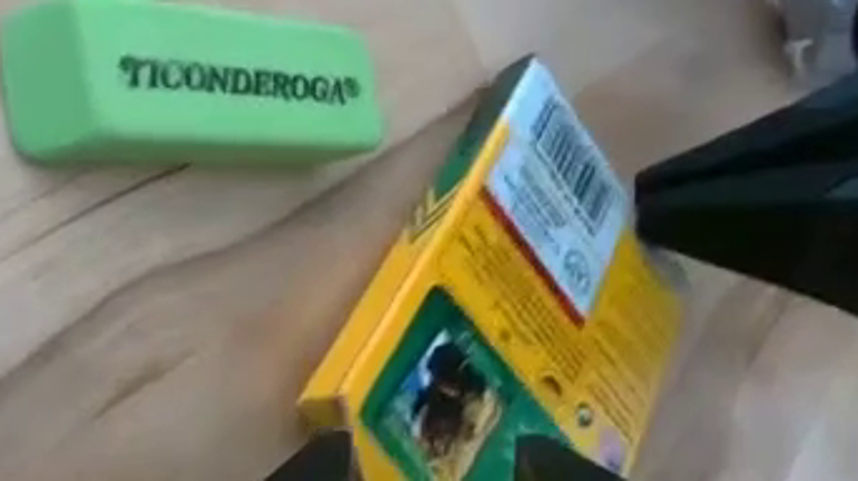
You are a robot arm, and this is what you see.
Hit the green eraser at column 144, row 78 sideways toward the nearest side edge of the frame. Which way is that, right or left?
left
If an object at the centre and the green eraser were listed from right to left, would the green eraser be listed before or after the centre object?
after
